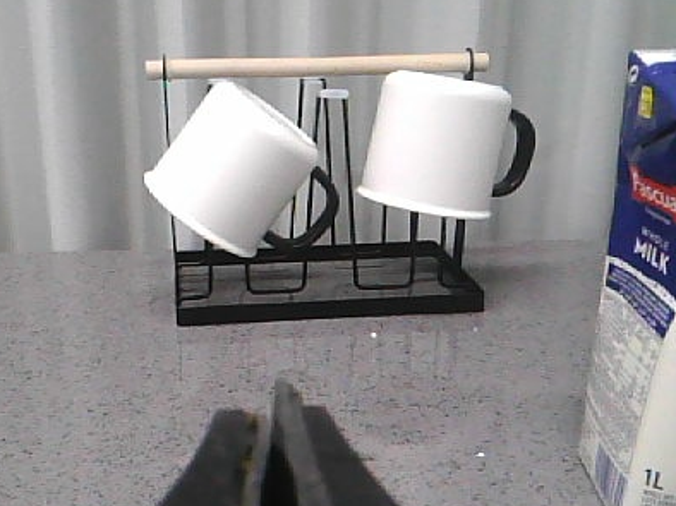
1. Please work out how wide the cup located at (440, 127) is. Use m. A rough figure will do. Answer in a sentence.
Measured across, the cup located at (440, 127) comes to 0.09 metres.
